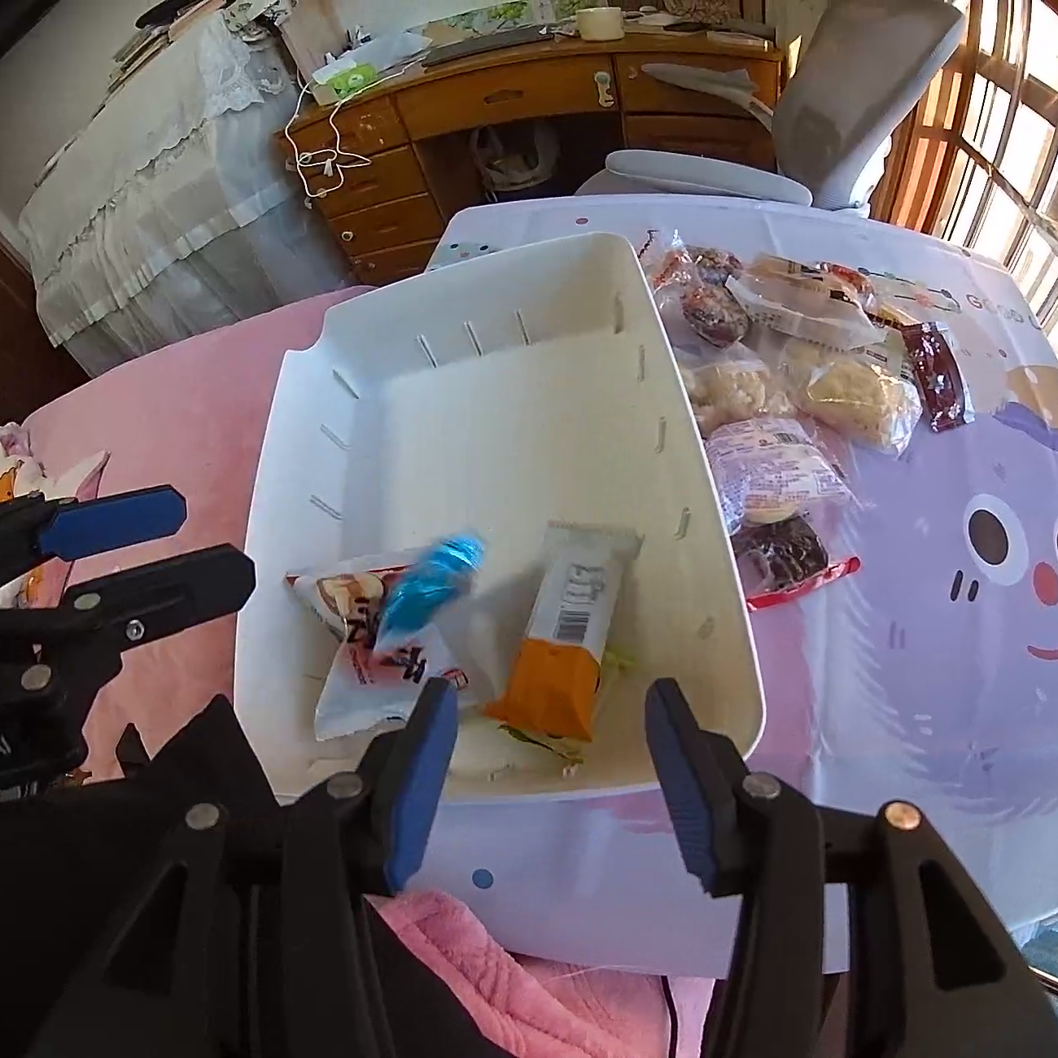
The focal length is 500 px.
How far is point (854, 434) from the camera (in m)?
0.27
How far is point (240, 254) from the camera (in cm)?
102.6
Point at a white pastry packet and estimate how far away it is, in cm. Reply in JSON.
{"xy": [369, 651], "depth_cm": 24.8}
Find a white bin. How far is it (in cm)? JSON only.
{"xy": [711, 521], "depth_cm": 20.7}
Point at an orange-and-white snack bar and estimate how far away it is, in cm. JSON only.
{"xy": [568, 636], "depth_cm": 24.8}
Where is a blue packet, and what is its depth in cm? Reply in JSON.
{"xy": [431, 583], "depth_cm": 26.0}
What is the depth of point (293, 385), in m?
0.30
